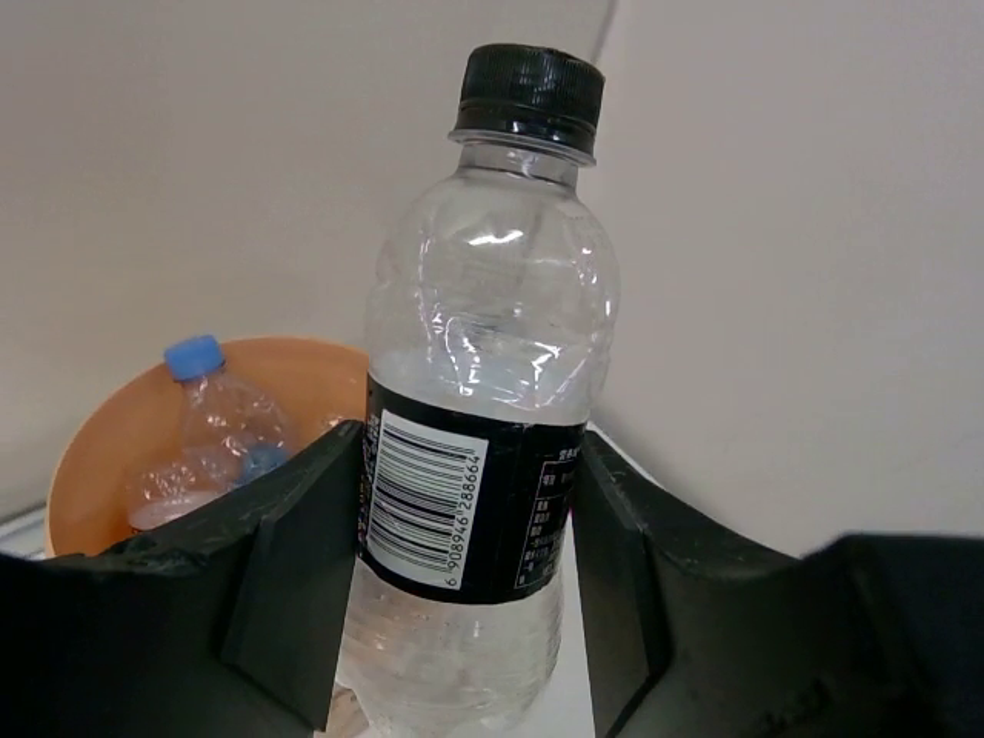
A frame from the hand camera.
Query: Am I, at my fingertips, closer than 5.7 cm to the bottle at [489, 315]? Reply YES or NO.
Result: YES
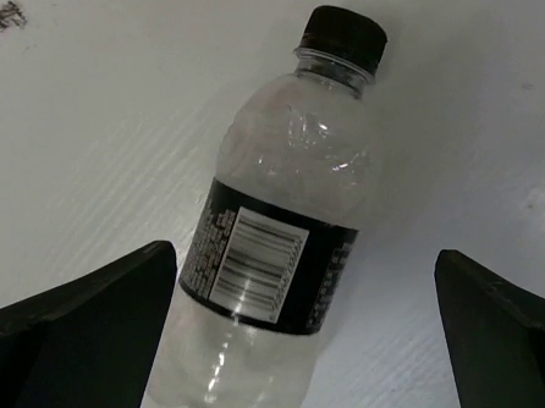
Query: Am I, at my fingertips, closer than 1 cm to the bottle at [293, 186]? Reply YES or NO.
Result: NO
